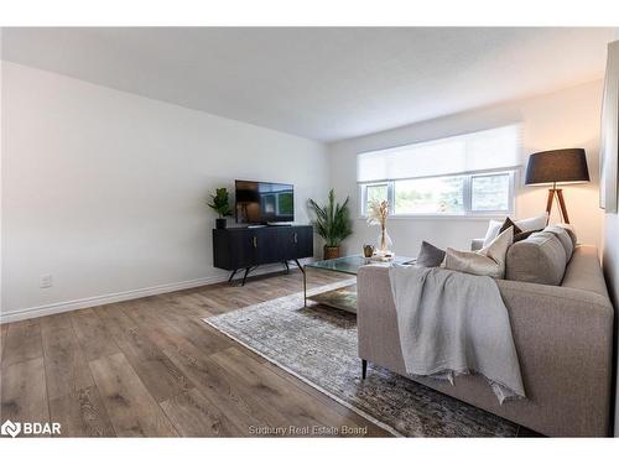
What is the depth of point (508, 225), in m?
2.12
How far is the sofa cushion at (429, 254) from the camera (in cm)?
147.9
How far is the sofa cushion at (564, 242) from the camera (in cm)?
169.5
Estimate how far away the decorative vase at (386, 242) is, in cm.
291.2
